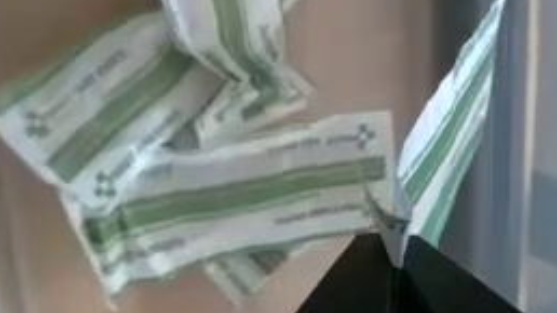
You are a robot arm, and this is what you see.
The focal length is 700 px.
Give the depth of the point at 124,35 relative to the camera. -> Roughly 160 mm from the viewpoint.
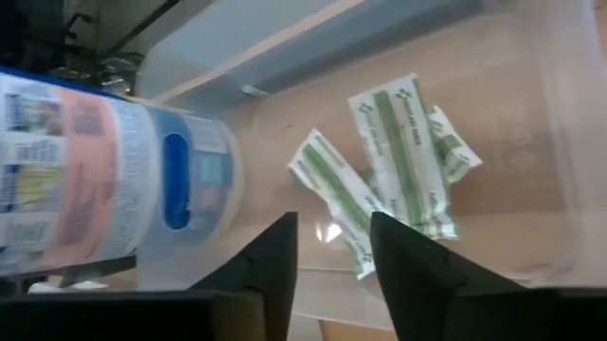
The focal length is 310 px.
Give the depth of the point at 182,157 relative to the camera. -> Roughly 190 mm from the viewpoint.
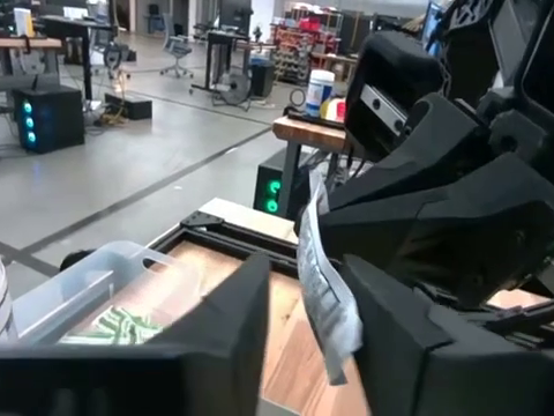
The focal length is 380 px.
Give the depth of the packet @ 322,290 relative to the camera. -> Roughly 99 mm from the viewpoint.
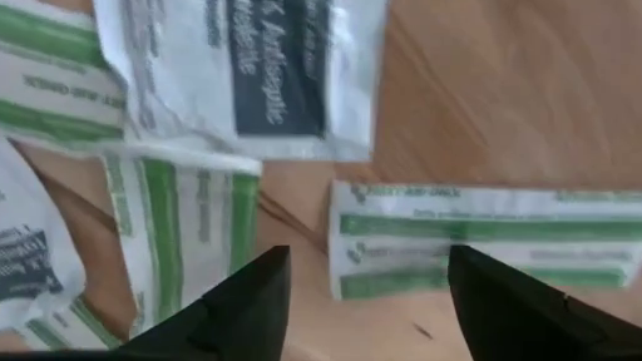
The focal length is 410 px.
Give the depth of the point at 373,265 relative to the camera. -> Roughly 118 mm from the viewpoint.
